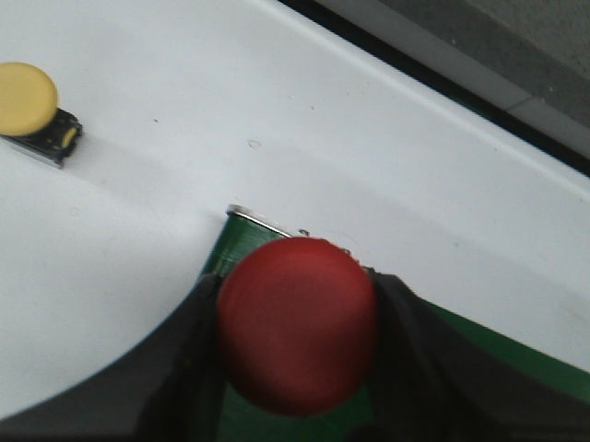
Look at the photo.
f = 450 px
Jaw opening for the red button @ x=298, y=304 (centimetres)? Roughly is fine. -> 4
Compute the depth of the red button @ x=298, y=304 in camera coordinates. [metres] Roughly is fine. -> 0.10
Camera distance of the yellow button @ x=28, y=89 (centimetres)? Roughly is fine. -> 23
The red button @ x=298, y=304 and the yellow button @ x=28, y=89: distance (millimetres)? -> 199
